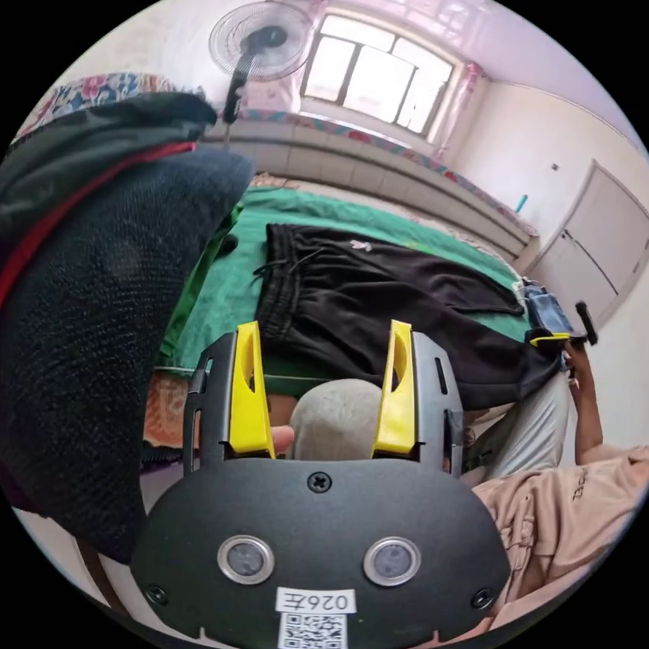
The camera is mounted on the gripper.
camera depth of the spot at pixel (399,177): 5 ft.
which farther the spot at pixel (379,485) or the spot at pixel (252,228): The spot at pixel (252,228).
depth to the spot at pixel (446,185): 5 ft.
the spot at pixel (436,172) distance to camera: 5 ft.
